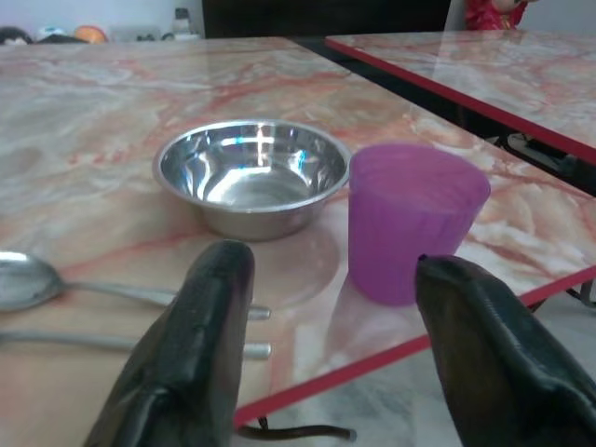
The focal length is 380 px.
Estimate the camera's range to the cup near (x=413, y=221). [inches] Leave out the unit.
7.1
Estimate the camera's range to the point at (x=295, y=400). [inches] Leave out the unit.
7.4
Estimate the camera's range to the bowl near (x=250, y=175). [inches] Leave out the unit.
13.0
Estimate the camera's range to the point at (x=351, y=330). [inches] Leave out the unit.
8.5
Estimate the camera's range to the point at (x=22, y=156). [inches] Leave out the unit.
14.4
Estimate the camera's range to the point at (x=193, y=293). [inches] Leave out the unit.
2.8
